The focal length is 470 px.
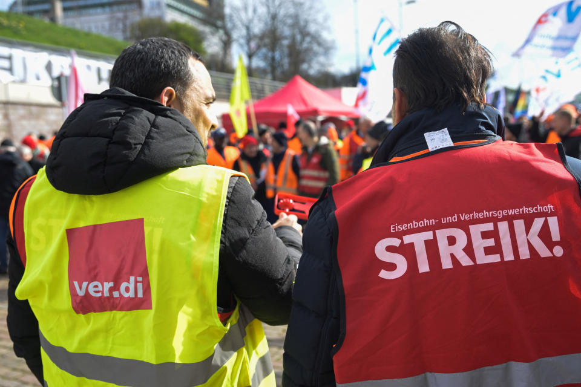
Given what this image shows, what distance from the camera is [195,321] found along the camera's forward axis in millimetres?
1270

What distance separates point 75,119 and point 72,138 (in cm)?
7

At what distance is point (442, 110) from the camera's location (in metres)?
1.28

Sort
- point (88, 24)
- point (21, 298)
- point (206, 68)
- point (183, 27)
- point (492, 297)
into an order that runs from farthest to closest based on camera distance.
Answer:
point (88, 24) → point (183, 27) → point (206, 68) → point (21, 298) → point (492, 297)

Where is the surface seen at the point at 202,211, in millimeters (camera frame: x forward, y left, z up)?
(1280, 242, -51)

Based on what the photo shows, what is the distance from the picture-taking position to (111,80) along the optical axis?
1.56 meters

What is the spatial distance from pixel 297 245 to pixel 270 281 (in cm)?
30

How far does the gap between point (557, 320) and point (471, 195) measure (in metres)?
0.37

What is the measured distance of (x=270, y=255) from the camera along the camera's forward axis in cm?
139

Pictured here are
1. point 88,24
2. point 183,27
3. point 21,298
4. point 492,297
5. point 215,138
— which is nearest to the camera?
point 492,297

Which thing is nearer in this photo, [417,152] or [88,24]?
[417,152]

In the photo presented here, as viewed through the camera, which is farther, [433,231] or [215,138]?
[215,138]

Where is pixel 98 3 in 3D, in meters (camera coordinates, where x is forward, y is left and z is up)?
(70.50, 28.97, 28.70)

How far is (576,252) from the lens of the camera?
1146 mm

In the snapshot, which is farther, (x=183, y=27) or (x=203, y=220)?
(x=183, y=27)

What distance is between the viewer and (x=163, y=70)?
153cm

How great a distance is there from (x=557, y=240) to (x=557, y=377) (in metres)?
0.34

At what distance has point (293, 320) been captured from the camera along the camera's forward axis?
50.6 inches

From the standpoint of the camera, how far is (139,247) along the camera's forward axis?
129 cm

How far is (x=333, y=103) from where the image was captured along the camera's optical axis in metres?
17.4

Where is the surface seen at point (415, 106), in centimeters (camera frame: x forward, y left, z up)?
(135, -36, 25)

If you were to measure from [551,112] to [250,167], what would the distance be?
17.0 ft

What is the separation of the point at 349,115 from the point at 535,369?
16410mm
